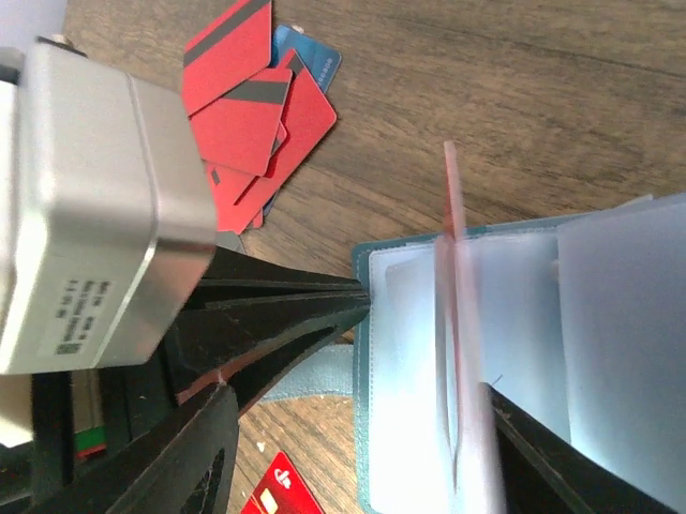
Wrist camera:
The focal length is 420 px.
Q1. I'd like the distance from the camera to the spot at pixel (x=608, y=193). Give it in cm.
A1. 11.8

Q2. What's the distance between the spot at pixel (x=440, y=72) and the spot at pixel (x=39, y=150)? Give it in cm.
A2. 13.8

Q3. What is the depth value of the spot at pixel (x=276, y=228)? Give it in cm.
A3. 21.0

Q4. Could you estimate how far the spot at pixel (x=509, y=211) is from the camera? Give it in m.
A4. 0.135

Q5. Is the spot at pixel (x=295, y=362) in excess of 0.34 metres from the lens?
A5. no

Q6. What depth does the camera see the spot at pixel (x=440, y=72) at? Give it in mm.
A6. 155

